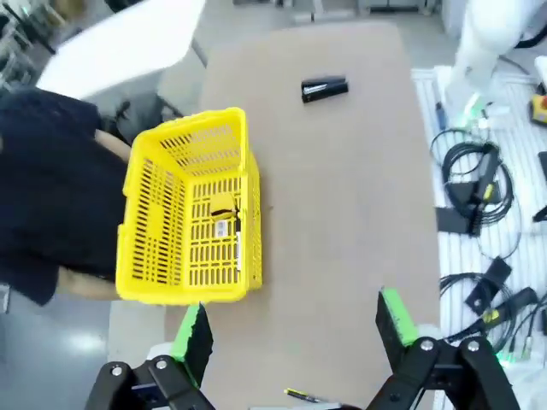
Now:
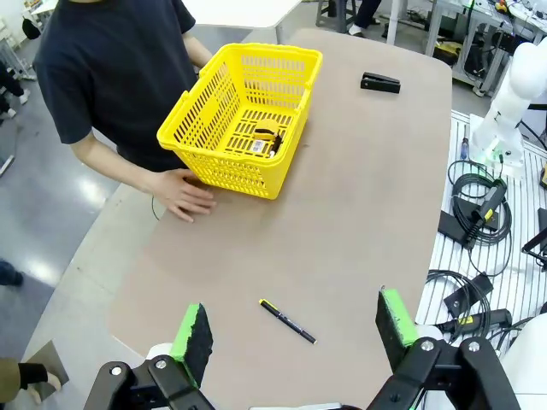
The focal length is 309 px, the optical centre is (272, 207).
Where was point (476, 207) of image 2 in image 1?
[473, 188]
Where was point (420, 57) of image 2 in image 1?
[359, 28]
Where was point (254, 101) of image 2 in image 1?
[197, 174]
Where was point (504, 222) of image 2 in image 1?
[507, 188]
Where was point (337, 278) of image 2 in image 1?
[350, 347]
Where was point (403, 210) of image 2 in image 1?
[397, 247]
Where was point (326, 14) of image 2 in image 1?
out of view
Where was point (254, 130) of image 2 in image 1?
[210, 212]
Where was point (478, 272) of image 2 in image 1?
[491, 259]
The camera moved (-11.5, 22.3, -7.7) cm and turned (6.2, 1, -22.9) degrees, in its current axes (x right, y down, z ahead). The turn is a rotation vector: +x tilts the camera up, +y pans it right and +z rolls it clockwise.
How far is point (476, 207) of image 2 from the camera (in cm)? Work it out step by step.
Match in image 1: (473, 188)
Lens distortion: too large to triangulate
Depth by eye: about 76.3 cm
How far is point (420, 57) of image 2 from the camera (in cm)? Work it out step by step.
Match in image 1: (359, 28)
Lens distortion: too large to triangulate
Depth by eye: about 91.9 cm
